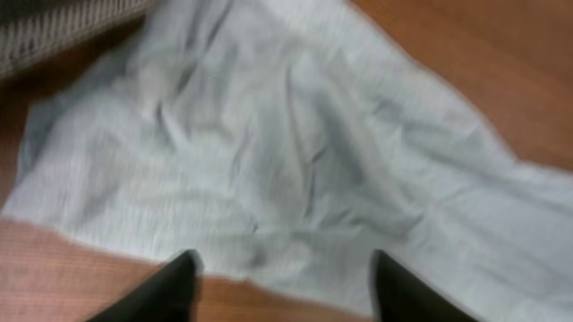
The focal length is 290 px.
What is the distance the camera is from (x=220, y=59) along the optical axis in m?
0.175

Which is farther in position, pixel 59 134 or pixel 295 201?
pixel 295 201

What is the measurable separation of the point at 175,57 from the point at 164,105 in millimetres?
28

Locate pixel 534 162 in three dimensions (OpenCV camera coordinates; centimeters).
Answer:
(22.6, 0.0, 26.2)

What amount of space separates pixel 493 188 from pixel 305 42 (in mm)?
205

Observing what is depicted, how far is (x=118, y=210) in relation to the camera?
166 millimetres

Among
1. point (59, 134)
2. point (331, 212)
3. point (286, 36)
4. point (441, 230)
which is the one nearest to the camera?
point (59, 134)

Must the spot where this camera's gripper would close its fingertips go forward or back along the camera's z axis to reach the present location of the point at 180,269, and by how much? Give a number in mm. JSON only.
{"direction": "back", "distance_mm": 18}

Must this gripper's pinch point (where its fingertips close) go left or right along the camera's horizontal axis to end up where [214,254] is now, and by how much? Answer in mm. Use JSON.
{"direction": "left", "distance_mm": 45}

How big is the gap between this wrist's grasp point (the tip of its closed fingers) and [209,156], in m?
0.102

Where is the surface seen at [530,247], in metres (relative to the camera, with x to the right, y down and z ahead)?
(0.229, 0.080, 0.270)

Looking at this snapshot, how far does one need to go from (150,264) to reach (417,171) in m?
0.198

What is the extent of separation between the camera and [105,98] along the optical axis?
0.159 meters

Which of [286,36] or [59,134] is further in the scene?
[286,36]

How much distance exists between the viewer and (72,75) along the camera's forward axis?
0.503 feet

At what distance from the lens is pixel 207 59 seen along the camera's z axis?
0.173 m

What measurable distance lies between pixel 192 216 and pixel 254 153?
0.179 ft

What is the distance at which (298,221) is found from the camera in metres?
0.199

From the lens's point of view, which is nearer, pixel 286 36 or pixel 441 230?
pixel 286 36

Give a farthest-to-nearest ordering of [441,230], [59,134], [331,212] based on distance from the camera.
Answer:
[441,230]
[331,212]
[59,134]

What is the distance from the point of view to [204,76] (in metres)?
0.173

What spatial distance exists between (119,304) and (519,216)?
1.050 ft

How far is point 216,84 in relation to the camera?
17.5 centimetres

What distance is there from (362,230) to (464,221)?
98 millimetres

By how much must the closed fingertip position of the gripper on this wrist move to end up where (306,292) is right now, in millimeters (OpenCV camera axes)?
(15, 59, 111)

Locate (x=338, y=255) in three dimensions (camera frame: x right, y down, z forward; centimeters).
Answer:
(3.8, 6.8, 21.1)

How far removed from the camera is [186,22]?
167mm
